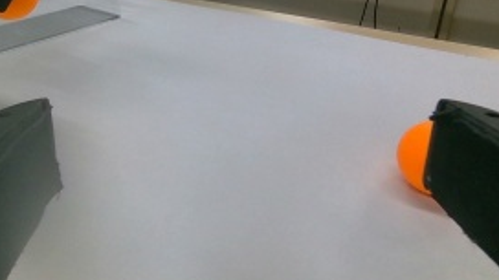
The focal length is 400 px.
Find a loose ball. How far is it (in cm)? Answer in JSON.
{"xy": [415, 158], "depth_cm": 20.7}
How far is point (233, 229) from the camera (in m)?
0.197
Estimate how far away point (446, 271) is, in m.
0.172
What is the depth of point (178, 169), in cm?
24.2
